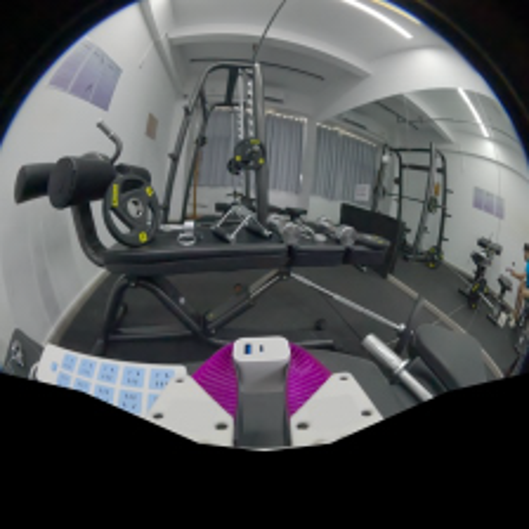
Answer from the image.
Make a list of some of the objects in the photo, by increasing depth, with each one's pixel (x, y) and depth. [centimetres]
- silver metal handle: [376, 348]; 39.4 cm
- black weight plate: [131, 199]; 55.8 cm
- black weight bench: [197, 263]; 60.1 cm
- chrome dumbbell: [343, 234]; 75.6 cm
- black weight plate: [249, 154]; 171.5 cm
- black weight plate: [433, 204]; 264.7 cm
- black weight plate: [433, 260]; 273.2 cm
- black weight plate: [232, 166]; 296.3 cm
- gray curtain: [284, 140]; 390.7 cm
- gray curtain: [343, 161]; 433.7 cm

